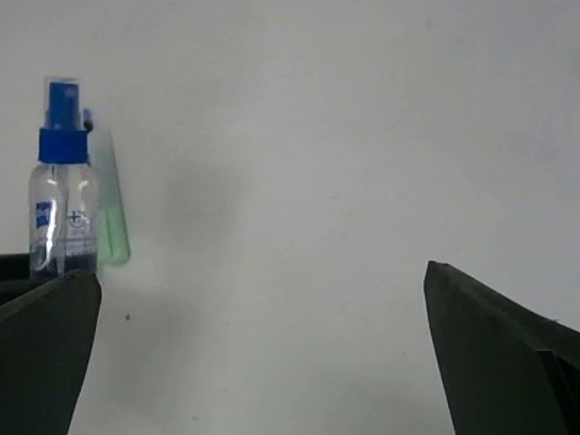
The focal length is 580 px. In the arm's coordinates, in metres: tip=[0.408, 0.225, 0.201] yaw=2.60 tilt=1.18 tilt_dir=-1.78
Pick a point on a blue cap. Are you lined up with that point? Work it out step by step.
Blue cap: pixel (64, 141)
Where the gripper would land if lowered straight down: (492, 293)
Error right in the picture ≈ -0.146 m
Error up in the picture ≈ 0.073 m
Picture right, in the arm's axes = (cos(yaw), sin(yaw)) = (cos(2.60), sin(2.60)) = (-0.857, 0.516)
Picture up, in the arm's axes = (-sin(yaw), cos(yaw)) = (-0.516, -0.857)
Move = error right * picture right + error up * picture up = -0.146 * (-0.857, 0.516) + 0.073 * (-0.516, -0.857) = (0.087, -0.138) m
Target = tip + move = (0.408, 0.225) + (0.087, -0.138) = (0.495, 0.087) m
Length of the move = sqrt(0.087^2 + (-0.138)^2) = 0.163 m
Lined up (within 0.02 m)? 0.163 >= 0.02, so no
